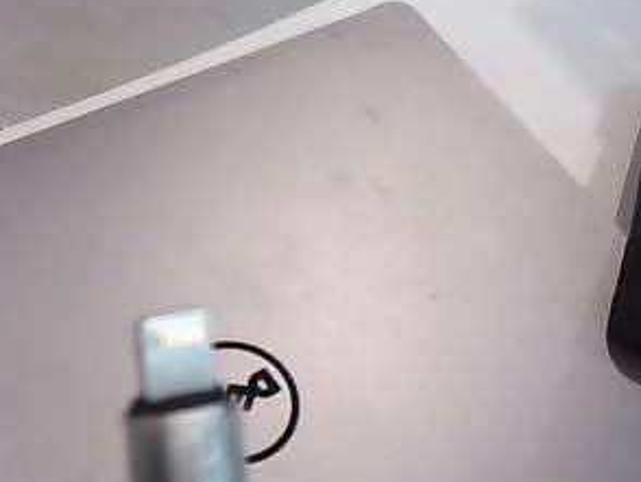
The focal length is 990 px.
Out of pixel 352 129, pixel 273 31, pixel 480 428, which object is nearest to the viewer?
pixel 480 428

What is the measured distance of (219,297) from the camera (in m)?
0.308

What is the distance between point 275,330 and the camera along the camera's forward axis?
306 millimetres

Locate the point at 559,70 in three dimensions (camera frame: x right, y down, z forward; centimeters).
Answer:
(10.2, -7.2, 43.6)

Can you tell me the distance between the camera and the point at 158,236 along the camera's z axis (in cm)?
31.7

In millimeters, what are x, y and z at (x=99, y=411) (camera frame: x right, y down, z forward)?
(-63, 48, 277)

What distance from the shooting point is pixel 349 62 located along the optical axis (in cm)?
38.2

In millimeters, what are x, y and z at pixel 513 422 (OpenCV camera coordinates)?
(60, 56, 305)

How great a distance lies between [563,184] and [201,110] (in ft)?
0.442

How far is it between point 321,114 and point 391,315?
0.279 ft

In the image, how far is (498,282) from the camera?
0.336 m

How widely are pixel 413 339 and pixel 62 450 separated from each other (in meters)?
0.114

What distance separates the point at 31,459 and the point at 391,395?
0.108 metres

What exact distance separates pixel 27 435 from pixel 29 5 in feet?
3.892

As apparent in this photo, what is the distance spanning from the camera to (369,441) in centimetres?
29.0

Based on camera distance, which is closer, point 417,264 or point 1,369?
point 1,369

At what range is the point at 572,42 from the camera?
448mm

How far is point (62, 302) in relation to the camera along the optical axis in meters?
0.295

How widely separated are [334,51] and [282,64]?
0.90 inches

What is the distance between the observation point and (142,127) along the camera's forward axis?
340 mm

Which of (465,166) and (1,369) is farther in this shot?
(465,166)

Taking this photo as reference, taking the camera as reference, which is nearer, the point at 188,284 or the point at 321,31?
the point at 188,284

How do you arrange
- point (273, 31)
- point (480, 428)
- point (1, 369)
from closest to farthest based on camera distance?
point (1, 369) → point (480, 428) → point (273, 31)
